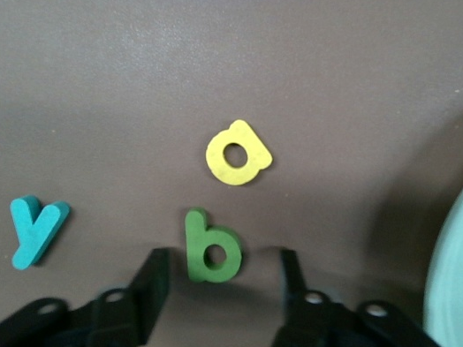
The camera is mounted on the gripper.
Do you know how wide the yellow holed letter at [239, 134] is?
Looks like 2.6 cm.
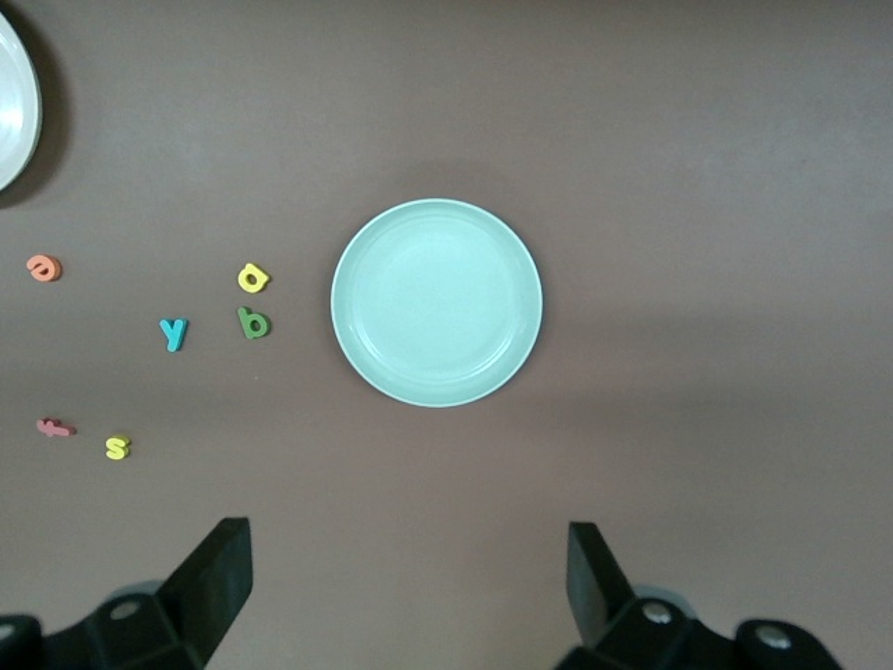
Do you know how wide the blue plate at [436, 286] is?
Looks like 19.9 cm.
